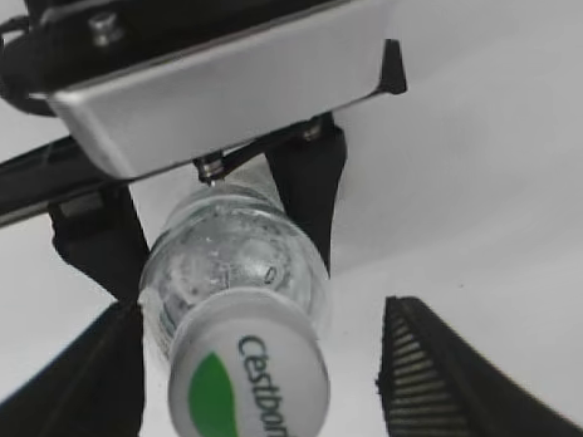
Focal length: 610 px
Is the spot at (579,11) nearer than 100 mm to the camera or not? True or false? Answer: false
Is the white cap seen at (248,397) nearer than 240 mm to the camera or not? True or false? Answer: true
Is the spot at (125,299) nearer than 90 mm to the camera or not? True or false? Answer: false
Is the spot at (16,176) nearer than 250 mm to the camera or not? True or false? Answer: true
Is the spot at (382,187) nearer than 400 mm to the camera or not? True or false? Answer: true
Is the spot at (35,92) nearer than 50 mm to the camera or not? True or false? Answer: false
